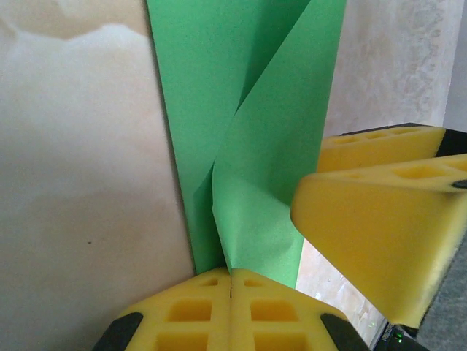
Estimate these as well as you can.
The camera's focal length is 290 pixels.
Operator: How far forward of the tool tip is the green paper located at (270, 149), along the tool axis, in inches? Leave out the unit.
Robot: 0.6
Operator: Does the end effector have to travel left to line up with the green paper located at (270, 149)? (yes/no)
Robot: No.
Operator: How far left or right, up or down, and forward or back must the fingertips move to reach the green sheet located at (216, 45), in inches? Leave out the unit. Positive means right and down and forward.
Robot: (-0.2, -2.8, 0.5)
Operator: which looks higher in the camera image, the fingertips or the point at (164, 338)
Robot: The fingertips.
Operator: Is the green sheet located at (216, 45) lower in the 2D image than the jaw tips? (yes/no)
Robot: No.
